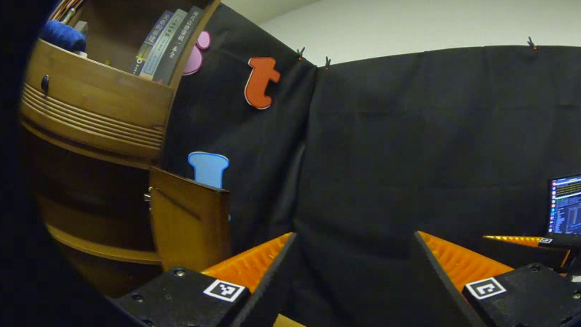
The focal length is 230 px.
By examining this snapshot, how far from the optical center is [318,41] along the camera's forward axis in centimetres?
130.4

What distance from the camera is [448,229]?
1.725 feet

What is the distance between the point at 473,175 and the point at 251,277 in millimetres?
664

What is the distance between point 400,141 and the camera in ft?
2.211

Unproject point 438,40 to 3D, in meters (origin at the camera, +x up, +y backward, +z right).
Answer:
(0.668, -0.770, 0.684)

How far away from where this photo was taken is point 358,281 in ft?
2.302

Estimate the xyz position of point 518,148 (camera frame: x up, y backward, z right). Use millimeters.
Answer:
(17, -397, 626)

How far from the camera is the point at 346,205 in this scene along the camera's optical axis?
2.556 ft

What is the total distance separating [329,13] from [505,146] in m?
1.522

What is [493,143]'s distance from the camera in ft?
1.496

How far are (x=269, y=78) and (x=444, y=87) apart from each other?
0.631 m

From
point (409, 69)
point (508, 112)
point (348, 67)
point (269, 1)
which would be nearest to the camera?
point (508, 112)

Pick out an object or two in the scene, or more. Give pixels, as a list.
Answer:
- wooden shoe cabinet (99, 106)
- lit laptop screen (572, 201)

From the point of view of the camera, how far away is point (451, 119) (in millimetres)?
557

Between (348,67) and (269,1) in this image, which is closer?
(348,67)

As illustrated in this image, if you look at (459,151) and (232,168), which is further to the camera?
(232,168)

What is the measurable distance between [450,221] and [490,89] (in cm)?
49.0

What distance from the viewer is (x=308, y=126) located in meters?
0.953
